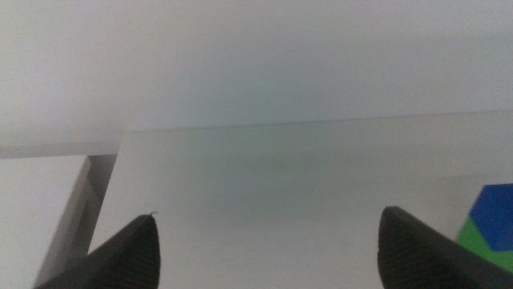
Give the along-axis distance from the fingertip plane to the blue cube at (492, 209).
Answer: Roughly 224 millimetres
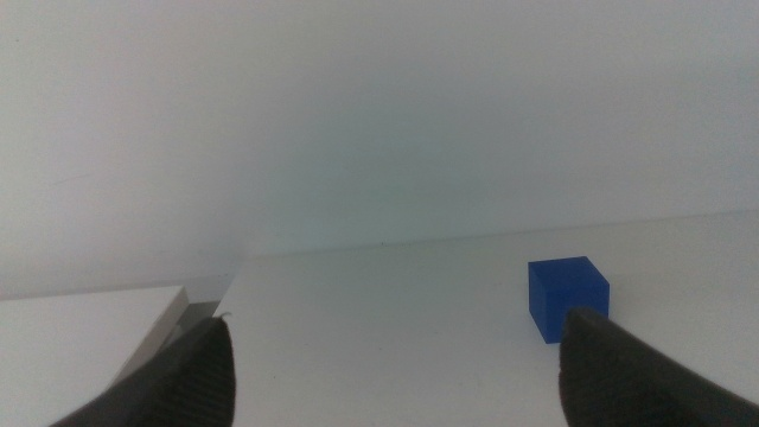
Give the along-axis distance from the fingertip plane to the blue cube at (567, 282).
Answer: Roughly 284 millimetres
